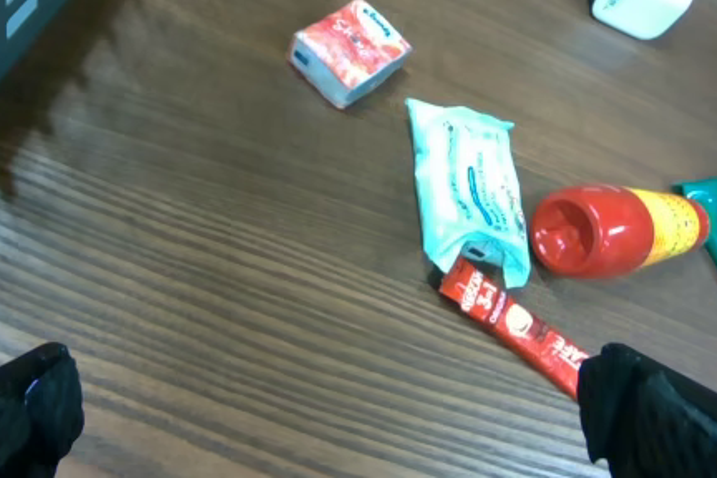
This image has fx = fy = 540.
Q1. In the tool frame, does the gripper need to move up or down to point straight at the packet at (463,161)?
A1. down

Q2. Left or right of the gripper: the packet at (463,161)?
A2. right

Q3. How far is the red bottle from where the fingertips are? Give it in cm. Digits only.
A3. 27.7

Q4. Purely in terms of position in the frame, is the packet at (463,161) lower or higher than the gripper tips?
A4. higher

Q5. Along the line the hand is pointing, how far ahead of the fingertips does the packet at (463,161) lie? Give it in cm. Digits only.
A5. 23.6

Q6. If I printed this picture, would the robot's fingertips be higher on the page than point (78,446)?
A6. yes

